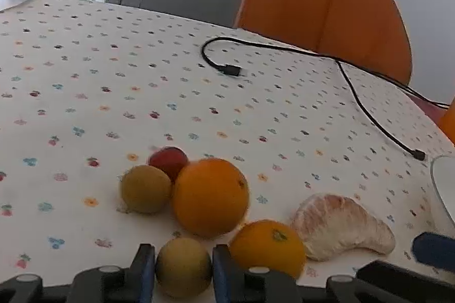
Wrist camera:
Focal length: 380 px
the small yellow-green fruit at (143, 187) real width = 2.6 cm.
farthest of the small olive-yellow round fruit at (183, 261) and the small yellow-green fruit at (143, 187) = The small yellow-green fruit.
